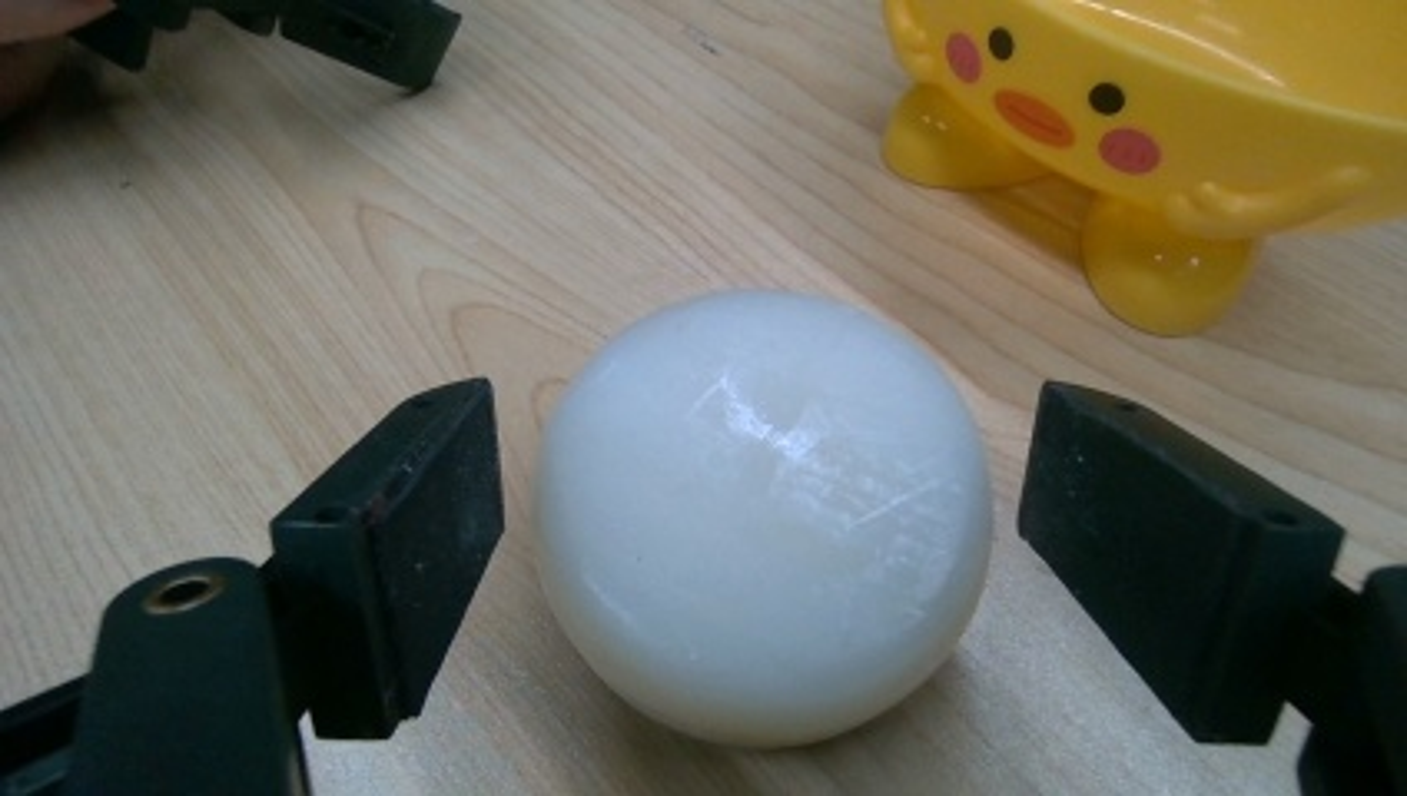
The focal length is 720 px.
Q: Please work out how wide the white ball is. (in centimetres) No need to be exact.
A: about 5 centimeters
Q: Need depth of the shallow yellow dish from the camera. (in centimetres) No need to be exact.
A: about 11 centimeters
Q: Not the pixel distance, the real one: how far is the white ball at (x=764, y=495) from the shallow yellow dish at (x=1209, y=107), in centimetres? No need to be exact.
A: about 9 centimeters
